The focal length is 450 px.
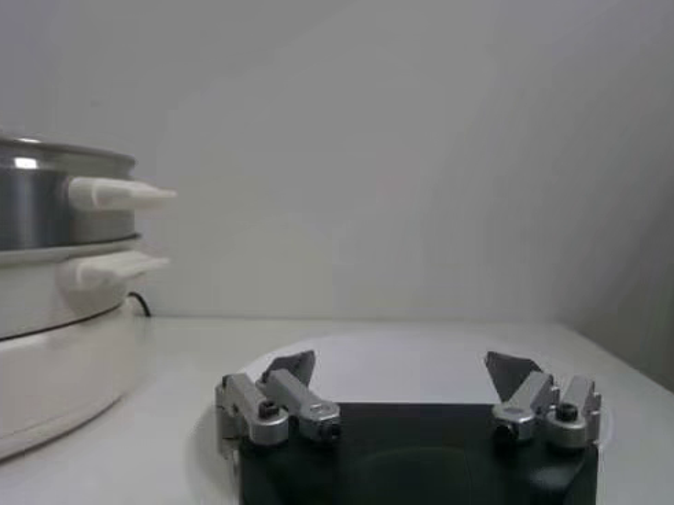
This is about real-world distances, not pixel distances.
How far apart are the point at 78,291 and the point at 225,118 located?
0.41 m

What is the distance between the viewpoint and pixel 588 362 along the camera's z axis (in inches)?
19.74

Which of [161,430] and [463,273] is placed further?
[463,273]

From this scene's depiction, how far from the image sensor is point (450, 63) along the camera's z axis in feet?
2.13

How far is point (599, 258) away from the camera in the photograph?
668mm

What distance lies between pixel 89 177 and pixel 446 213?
47.9 centimetres

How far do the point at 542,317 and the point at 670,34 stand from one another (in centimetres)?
46.3

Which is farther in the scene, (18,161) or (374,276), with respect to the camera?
(374,276)

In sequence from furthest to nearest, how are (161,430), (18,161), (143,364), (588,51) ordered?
(588,51) → (143,364) → (161,430) → (18,161)

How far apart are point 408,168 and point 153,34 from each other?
0.42 meters

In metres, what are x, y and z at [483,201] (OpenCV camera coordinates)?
(0.226, -0.079, 0.672)

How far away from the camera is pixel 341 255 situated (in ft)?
2.31

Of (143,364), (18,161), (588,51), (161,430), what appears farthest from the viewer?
(588,51)

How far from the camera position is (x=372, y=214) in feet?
2.26

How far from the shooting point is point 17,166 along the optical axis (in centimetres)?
31.7

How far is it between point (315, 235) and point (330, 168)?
0.10 metres

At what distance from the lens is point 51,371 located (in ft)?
1.13

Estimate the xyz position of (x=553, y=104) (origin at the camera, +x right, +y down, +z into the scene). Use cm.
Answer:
(32.6, -22.2, 64.4)

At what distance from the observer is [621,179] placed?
649mm

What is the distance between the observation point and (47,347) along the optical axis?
340 mm

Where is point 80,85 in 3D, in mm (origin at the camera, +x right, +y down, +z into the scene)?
(-378, -247, 704)

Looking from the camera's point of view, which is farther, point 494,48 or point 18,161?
point 494,48

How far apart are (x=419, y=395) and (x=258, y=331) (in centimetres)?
29.8
